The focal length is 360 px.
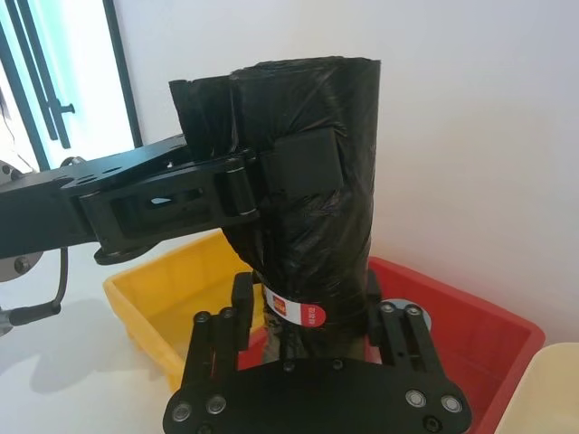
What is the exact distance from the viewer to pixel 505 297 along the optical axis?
34.9cm

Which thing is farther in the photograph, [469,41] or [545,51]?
[469,41]

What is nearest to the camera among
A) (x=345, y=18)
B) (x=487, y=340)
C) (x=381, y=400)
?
(x=381, y=400)

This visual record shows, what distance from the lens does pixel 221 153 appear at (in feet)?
0.382

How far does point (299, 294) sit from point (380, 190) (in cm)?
30.2

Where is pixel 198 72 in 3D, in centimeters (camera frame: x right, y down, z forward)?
(-16.0, -24.9, 61.0)

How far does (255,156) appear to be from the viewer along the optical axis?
0.365 ft

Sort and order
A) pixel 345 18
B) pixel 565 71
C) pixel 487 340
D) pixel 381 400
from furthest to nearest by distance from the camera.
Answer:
pixel 345 18
pixel 487 340
pixel 565 71
pixel 381 400

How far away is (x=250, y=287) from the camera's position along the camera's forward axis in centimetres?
16.0

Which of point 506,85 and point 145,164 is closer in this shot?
point 145,164

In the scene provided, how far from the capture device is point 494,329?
0.318m

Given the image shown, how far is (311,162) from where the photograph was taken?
10.8 centimetres

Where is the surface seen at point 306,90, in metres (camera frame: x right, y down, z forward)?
(0.004, -0.036, 0.100)

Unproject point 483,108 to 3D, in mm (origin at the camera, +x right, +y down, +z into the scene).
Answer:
(166, -93, 305)

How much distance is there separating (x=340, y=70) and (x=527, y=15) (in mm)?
252

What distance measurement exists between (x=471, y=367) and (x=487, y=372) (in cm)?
1.3

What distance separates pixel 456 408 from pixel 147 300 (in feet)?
1.280

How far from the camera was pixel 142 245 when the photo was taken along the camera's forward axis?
0.351ft

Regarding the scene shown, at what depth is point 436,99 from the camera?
330mm

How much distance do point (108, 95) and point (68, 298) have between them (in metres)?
0.802

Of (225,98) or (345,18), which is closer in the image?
(225,98)

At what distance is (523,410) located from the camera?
267mm

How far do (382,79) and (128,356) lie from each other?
0.398m
